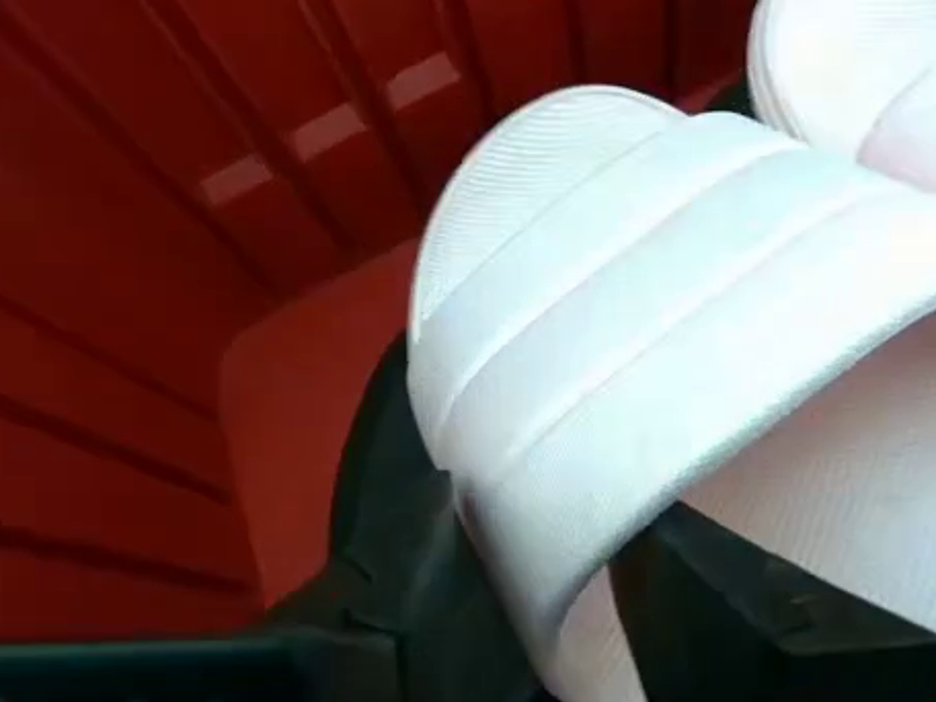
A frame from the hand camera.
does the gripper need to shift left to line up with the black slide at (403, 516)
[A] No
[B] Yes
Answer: B
